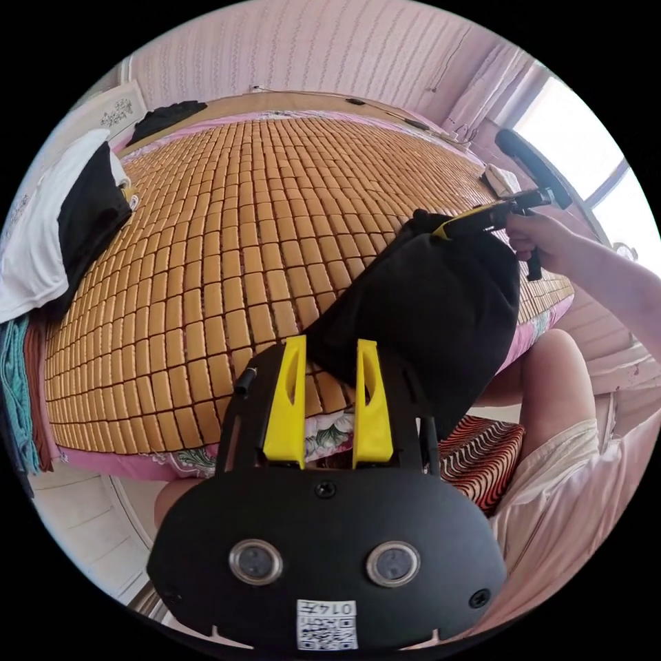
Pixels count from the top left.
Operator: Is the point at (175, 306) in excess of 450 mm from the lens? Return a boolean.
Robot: false
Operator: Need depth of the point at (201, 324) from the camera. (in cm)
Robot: The point at (201, 324) has a depth from the camera of 18.2 cm.
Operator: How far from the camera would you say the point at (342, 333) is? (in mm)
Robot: From the lens, the point at (342, 333) is about 193 mm away.
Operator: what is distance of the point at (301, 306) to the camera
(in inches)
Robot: In this image, the depth of the point at (301, 306) is roughly 8.3 in.
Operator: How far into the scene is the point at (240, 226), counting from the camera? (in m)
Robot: From where the picture was taken, the point at (240, 226) is about 0.222 m away.
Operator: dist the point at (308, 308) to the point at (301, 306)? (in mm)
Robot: The distance from the point at (308, 308) to the point at (301, 306) is 8 mm.
